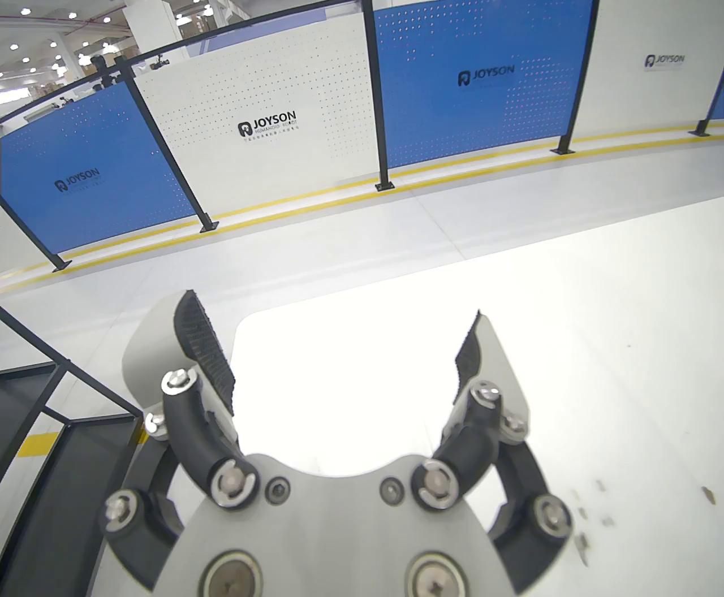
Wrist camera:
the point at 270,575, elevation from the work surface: 8.4 in
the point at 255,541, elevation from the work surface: 8.4 in
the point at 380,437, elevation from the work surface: 0.0 in
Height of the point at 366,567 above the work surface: 8.2 in
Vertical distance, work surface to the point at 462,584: 8.1 in
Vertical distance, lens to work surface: 10.9 in
